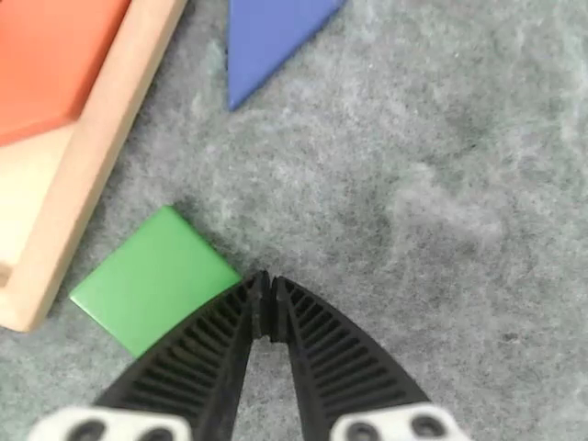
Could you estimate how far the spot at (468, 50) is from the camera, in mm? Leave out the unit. 130
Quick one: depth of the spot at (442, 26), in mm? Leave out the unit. 128
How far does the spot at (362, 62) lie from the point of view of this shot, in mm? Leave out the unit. 127
